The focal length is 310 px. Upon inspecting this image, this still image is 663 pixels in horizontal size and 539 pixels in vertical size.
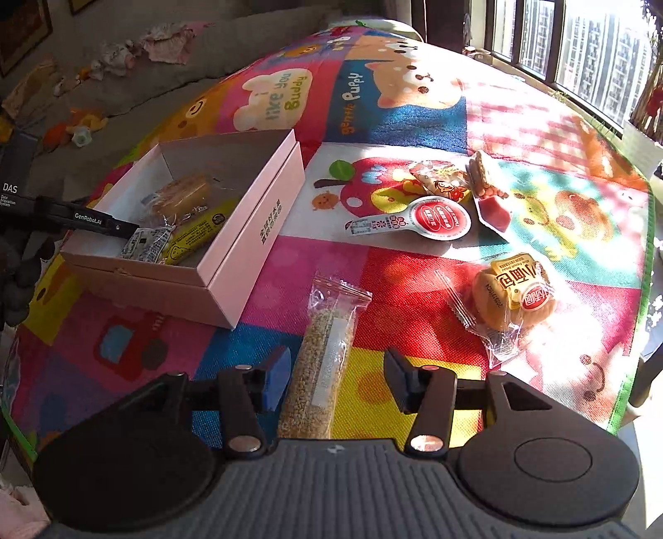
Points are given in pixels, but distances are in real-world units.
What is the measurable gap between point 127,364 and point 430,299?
0.259 metres

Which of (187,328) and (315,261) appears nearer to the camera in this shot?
(187,328)

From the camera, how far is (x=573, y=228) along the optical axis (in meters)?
0.268

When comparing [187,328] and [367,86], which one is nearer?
[187,328]

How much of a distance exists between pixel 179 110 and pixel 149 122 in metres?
0.616

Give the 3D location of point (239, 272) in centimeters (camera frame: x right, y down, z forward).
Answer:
(-7.2, -0.6, 22.5)

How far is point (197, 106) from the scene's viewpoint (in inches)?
18.72

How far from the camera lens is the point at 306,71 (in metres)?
0.439

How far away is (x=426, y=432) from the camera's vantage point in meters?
0.061

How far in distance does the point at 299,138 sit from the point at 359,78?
141 mm

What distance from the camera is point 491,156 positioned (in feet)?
1.167

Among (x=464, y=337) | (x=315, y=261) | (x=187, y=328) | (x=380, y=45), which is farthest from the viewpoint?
(x=380, y=45)

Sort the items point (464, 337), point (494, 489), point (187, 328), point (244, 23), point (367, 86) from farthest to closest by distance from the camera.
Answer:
1. point (244, 23)
2. point (367, 86)
3. point (187, 328)
4. point (464, 337)
5. point (494, 489)

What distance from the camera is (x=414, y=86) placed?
1.288 ft

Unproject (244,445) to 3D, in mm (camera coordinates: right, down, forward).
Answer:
(-19, 34, 56)

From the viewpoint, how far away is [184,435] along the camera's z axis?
5.4cm

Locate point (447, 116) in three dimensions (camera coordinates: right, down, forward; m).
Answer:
(0.158, -0.231, 0.375)

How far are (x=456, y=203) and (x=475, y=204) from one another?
3.0cm

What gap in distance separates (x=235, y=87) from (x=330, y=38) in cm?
27.2

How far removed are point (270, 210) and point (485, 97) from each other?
37.5 cm

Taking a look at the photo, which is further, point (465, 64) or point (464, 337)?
point (465, 64)

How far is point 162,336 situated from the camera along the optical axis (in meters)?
0.230

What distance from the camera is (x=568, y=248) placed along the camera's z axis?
25.1 centimetres
